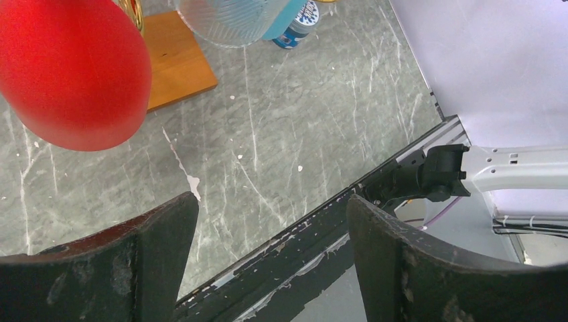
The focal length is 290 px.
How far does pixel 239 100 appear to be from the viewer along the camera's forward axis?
0.459m

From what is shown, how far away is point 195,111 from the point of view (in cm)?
42.3

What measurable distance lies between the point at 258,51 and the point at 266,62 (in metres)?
0.021

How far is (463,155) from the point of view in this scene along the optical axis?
45.6cm

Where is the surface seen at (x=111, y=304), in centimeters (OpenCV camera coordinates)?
(-4.5, 3.7, 7.5)

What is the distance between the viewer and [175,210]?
11.8 cm

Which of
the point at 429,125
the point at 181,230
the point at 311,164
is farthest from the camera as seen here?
the point at 429,125

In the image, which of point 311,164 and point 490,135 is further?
point 490,135

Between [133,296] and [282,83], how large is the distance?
455mm

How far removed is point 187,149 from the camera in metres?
0.409

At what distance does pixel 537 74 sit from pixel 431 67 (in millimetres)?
213

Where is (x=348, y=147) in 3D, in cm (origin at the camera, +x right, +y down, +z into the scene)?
(12.4, -2.8, 54.7)

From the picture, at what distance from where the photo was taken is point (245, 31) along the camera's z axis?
17.8cm

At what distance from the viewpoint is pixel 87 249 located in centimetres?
7.4

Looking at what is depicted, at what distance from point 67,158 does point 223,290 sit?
10.19 inches

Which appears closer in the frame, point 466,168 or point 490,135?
point 466,168

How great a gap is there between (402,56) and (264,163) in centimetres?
45.0

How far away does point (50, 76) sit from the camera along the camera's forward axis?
0.126 metres

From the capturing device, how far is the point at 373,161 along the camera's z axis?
57.0 cm

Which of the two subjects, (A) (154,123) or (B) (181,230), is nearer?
(B) (181,230)

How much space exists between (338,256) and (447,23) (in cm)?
57.8

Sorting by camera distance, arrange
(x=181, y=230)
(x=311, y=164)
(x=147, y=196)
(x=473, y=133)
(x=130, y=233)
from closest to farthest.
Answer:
(x=130, y=233), (x=181, y=230), (x=147, y=196), (x=311, y=164), (x=473, y=133)

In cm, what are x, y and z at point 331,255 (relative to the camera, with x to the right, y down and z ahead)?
(8.0, 15.6, 48.4)
